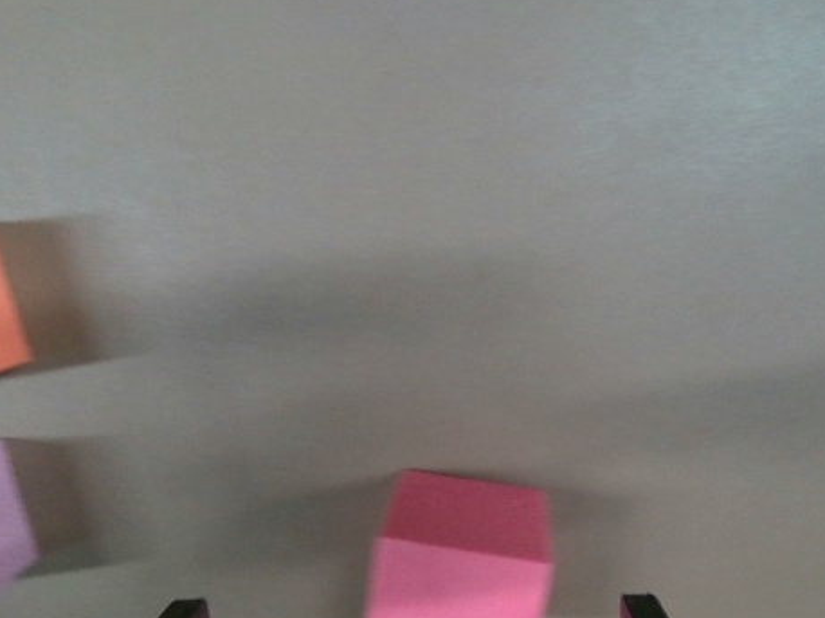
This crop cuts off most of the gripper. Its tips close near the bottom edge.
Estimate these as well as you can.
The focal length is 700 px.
what in-plane offset gets the end effector aligned with the red block at (454, 611) in the wrist cam view
Report lengths in millimetres. Answer: Right by 8 millimetres, down by 38 millimetres
What distance along the pointing axis separates the jaws from the red block at (454, 611) in millimetres? Answer: 72 millimetres
